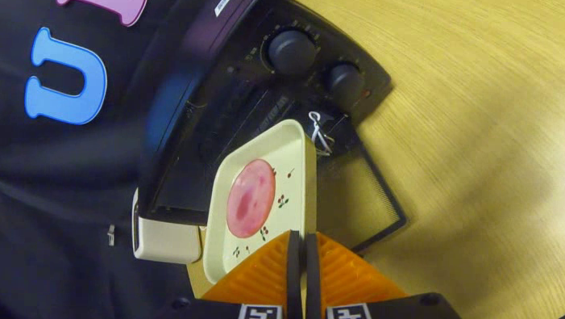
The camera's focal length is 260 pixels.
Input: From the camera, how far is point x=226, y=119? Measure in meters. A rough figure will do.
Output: about 0.23 meters
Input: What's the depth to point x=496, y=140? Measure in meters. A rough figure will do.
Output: about 0.18 meters
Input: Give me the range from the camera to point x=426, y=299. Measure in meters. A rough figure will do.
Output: about 0.07 meters
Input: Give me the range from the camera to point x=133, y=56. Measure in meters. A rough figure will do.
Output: about 0.60 meters
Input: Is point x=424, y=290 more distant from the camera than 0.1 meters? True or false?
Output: true
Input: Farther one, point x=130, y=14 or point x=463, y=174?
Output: point x=130, y=14
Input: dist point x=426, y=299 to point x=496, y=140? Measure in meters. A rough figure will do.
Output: about 0.19 meters
